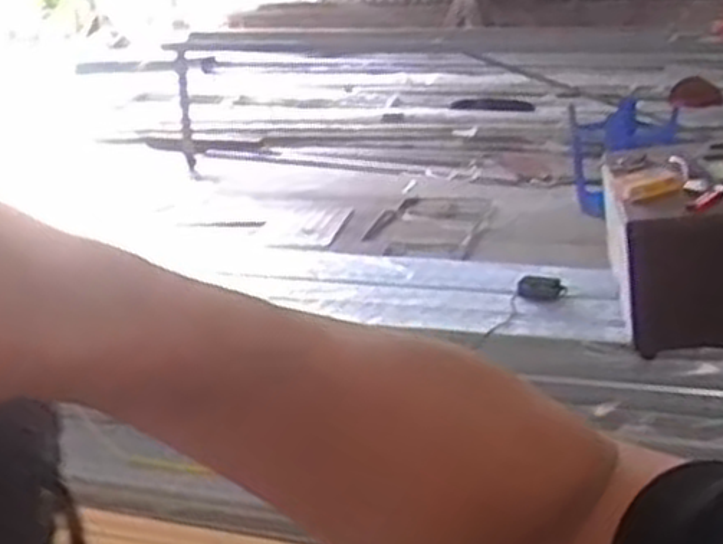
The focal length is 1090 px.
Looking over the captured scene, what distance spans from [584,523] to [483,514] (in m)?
0.04

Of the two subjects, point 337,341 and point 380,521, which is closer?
point 337,341

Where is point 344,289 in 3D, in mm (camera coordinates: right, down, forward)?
(-30, 31, 1879)

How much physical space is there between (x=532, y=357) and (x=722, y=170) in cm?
41.1

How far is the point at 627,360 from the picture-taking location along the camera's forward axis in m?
1.64

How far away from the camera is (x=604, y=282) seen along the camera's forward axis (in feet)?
6.21

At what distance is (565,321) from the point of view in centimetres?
172.8

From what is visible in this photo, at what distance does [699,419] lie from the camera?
161.7cm

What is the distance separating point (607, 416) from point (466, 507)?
1346 mm

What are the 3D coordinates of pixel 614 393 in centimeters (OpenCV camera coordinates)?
(38.6, 18.5, 165.6)

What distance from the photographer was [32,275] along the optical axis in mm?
236

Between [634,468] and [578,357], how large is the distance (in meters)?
1.31

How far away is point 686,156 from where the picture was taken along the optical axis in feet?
5.60

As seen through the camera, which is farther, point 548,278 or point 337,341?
point 548,278

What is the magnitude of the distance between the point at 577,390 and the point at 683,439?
0.17 m

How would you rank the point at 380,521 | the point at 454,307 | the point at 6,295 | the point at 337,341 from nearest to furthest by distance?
the point at 6,295 < the point at 337,341 < the point at 380,521 < the point at 454,307

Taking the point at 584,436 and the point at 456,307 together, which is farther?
the point at 456,307

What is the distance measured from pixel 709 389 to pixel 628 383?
117mm

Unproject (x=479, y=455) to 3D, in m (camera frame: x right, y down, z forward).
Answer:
(0.038, 0.058, 0.347)

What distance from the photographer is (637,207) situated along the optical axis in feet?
5.14

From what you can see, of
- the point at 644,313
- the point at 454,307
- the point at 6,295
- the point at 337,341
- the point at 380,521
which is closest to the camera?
the point at 6,295

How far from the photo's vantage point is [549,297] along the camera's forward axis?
1816 millimetres

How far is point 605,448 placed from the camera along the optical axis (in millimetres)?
377
